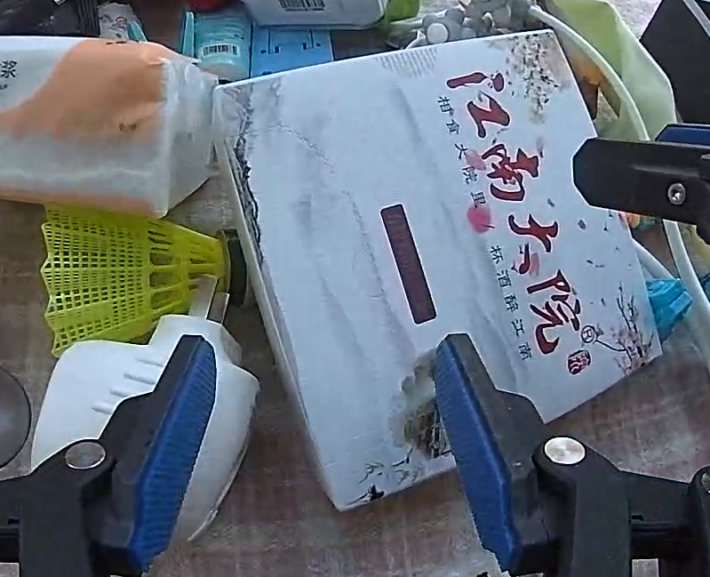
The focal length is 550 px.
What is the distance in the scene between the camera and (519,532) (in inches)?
2.75

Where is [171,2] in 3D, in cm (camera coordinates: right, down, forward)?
(-9.4, -14.4, 23.9)

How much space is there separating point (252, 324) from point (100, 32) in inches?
5.75

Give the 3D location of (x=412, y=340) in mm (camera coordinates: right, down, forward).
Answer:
(15, 14, 145)

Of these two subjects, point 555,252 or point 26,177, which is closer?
point 26,177

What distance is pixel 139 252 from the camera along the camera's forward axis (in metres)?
0.148

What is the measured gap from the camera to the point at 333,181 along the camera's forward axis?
14.3cm

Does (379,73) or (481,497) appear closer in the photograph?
(481,497)

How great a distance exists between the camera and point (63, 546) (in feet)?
0.196

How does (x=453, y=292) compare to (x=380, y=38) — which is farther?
(x=380, y=38)

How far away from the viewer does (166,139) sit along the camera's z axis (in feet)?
0.412

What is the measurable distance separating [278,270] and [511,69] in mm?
97

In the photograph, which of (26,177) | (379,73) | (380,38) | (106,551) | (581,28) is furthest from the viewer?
(380,38)

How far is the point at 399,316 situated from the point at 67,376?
0.088 m

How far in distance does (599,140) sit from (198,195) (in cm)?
14.5

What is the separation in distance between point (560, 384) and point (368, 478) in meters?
0.063

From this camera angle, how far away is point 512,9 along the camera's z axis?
0.179 metres

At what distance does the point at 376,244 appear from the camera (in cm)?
14.4

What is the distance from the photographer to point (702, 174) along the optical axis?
0.106 metres

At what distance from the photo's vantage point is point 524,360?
0.153 metres

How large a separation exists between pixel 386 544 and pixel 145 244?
120mm

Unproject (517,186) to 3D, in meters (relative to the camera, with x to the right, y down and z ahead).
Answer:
(0.049, -0.029, 0.156)

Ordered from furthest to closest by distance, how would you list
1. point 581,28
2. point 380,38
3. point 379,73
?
1. point 380,38
2. point 581,28
3. point 379,73
